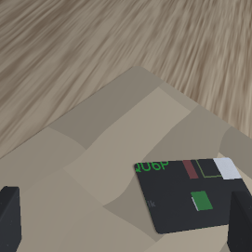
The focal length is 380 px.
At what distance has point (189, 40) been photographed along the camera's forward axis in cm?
42.8

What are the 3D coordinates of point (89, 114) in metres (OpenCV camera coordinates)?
(-0.029, -0.009, 0.300)

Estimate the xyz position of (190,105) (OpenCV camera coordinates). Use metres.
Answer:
(0.059, -0.019, 0.344)

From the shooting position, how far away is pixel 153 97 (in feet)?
1.108

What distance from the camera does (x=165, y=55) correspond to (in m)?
0.392

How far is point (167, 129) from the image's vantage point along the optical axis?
0.314 meters

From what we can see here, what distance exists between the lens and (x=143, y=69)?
362 millimetres

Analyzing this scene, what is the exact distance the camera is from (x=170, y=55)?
1.295 ft

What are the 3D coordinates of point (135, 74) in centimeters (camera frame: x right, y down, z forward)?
(0.9, -4.8, 35.2)

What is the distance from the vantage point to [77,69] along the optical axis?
33.5cm

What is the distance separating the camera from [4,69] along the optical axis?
12.16 inches

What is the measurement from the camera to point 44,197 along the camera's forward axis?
241mm
